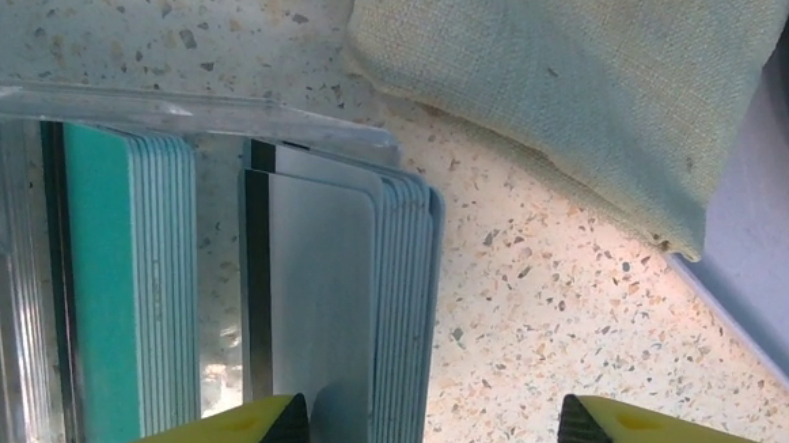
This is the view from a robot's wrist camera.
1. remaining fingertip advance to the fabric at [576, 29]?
2.7 inches
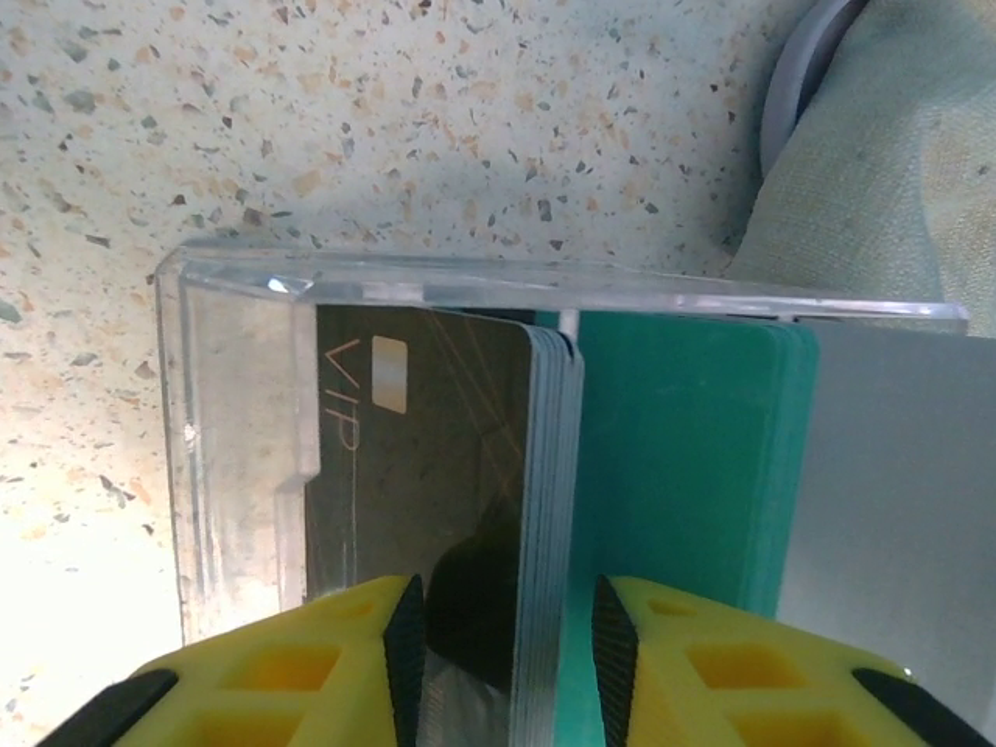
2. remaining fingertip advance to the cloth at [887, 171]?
2.1 inches
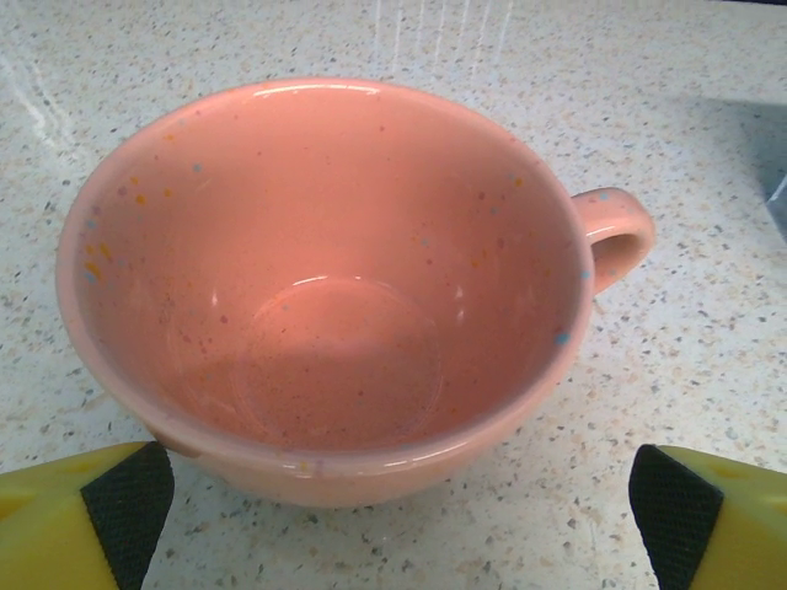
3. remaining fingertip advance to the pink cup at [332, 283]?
3.5 inches
